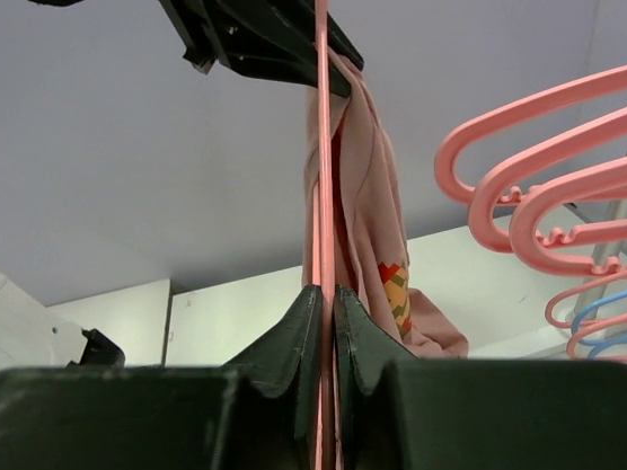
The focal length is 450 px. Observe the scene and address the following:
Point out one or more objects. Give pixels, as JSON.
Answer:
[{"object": "thin coral-pink hanger", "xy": [320, 133]}]

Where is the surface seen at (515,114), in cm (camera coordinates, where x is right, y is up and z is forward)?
(14.5, 8.6, 31.1)

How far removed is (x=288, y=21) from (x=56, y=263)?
0.63 m

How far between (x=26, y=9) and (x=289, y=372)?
0.62 m

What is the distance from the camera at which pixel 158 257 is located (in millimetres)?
737

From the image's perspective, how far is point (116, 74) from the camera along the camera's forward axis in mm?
572

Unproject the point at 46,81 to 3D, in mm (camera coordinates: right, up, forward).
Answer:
(-335, 193, 563)

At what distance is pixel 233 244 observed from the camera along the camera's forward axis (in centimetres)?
75.0

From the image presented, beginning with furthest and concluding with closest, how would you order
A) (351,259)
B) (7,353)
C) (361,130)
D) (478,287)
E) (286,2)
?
1. (478,287)
2. (7,353)
3. (351,259)
4. (361,130)
5. (286,2)

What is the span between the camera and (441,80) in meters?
0.66

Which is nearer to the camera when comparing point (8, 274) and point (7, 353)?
point (7, 353)

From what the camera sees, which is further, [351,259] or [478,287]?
[478,287]

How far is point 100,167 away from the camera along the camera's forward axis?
0.64m

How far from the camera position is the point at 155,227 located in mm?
705

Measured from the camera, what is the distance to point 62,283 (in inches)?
28.87

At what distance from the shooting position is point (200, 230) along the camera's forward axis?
72.4 centimetres

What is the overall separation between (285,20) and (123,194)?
19.64 inches

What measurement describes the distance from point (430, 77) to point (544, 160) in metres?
0.44
